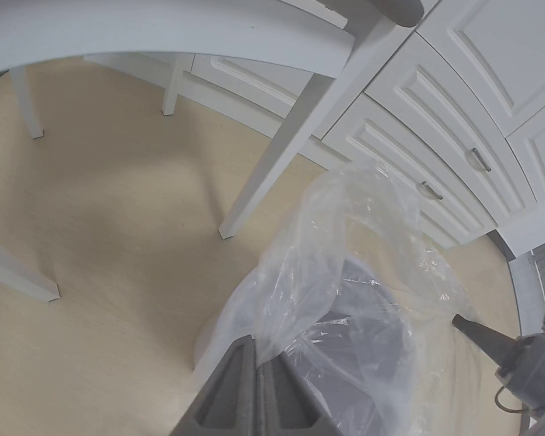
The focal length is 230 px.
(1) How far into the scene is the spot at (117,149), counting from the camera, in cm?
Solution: 41.7 cm.
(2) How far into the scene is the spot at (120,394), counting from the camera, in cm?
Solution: 23.4 cm.
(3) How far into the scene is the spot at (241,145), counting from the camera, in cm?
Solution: 59.5 cm.
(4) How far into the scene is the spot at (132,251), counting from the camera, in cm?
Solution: 34.6 cm.
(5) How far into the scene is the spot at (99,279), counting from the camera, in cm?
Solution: 29.9 cm.
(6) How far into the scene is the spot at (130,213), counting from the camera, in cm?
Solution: 37.3 cm.
